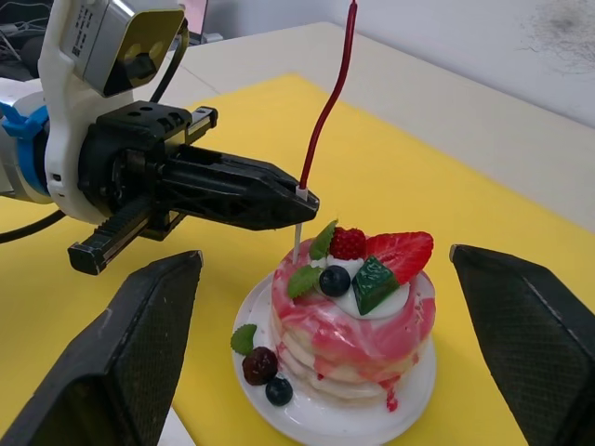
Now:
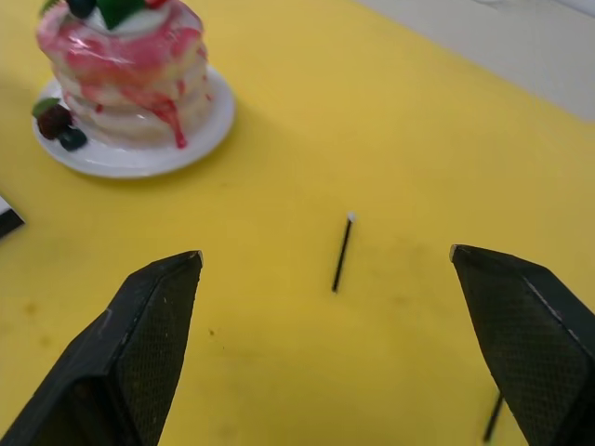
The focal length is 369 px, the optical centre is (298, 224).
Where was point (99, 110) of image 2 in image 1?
[321, 376]
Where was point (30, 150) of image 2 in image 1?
[224, 385]
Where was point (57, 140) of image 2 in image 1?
[261, 389]
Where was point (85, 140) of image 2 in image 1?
[292, 393]
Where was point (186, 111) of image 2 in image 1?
[404, 375]
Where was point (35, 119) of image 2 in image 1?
[239, 358]
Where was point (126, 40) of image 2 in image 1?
[378, 326]
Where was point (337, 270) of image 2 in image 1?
out of view
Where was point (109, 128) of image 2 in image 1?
[324, 391]
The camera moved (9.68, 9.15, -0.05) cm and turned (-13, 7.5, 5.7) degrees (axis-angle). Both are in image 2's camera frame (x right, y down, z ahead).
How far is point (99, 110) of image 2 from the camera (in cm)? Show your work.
In image 1: (321, 376)
Lens distortion: small
Corrected for the turn = (321, 376) rotated by (13, -7.5, -5.7) degrees = (283, 284)
Shift in x = 283 − 99 = 184 px
Pixels from centre = 283 − 298 = -15 px
Depth = (focal length × move right − pixels from centre × move ahead) / shift = (369 × 9.68 − (-15) × (-0.05)) / 184 = (3571.92 − 0.75) / 184 = 3571.17 / 184 = 19.4 cm
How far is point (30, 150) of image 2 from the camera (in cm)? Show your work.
In image 1: (224, 385)
Lens distortion: small
Corrected for the turn = (224, 385) rotated by (13, -7.5, -5.7) degrees = (191, 305)
Shift in x = 191 − 30 = 161 px
Pixels from centre = 191 − 298 = -107 px
Depth = (focal length × move right − pixels from centre × move ahead) / shift = (369 × 9.68 − (-107) × (-0.05)) / 161 = (3571.92 − 5.35) / 161 = 3566.57 / 161 = 22.2 cm
